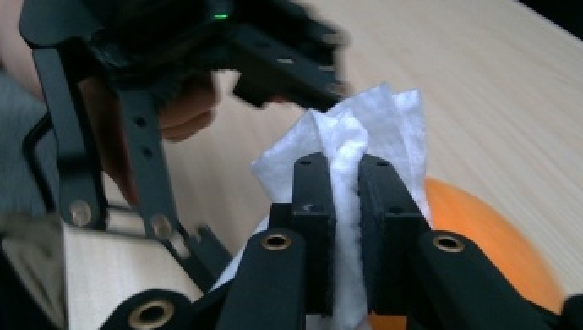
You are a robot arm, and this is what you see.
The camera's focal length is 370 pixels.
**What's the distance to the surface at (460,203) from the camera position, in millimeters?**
Roughly 125 mm

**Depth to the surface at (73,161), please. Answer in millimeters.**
Roughly 111 mm

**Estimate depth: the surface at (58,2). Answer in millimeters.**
Roughly 115 mm

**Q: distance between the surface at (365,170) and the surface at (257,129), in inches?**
Roughly 8.5 in

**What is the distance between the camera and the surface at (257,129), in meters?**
Roughly 0.301 m

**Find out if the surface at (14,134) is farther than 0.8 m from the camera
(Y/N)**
Y

